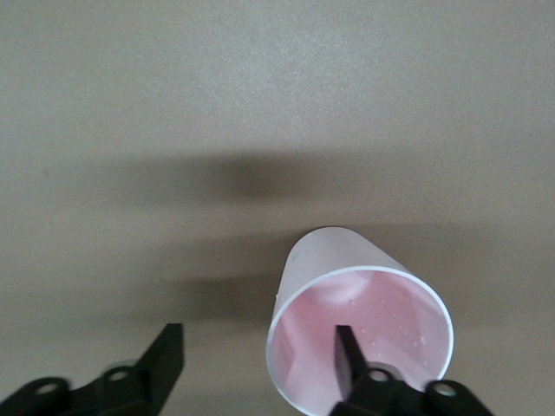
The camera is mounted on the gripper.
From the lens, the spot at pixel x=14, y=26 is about 0.174 m away.
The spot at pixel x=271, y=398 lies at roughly 0.236 m from the camera.
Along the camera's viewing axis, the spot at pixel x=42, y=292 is 0.212 m out.
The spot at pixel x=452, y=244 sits 0.209 m from the camera.
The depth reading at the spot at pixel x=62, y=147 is 0.190 m.
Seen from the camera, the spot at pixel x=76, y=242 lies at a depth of 0.204 m.
